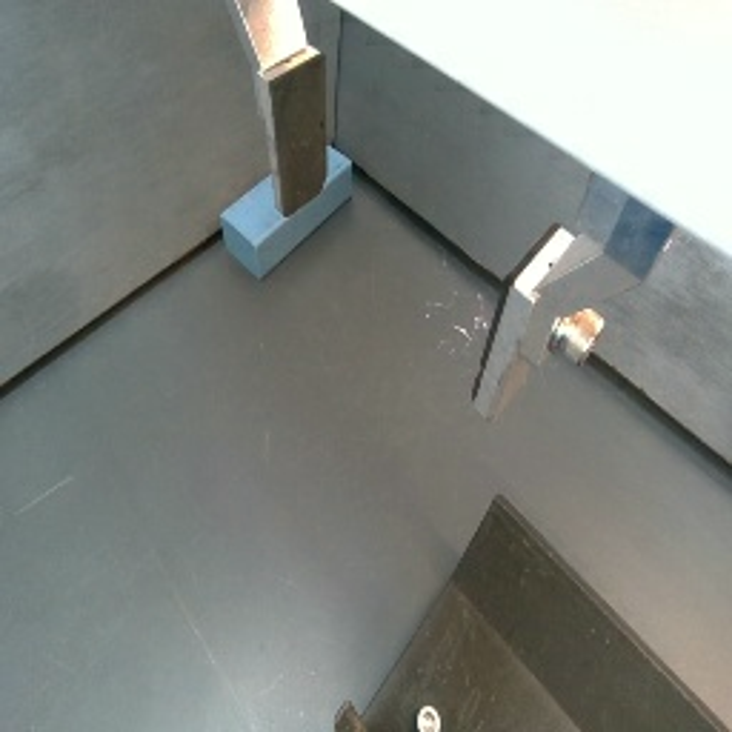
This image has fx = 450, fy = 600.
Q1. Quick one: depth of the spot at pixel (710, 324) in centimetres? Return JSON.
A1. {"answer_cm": 25.4}

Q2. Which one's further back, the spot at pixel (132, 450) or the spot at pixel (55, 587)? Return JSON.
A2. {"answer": "spot at pixel (132, 450)"}

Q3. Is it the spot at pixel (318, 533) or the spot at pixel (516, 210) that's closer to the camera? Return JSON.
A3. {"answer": "spot at pixel (318, 533)"}

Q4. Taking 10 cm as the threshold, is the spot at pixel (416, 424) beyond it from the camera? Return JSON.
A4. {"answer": true}

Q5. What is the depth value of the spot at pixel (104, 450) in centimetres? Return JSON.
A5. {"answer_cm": 26.1}

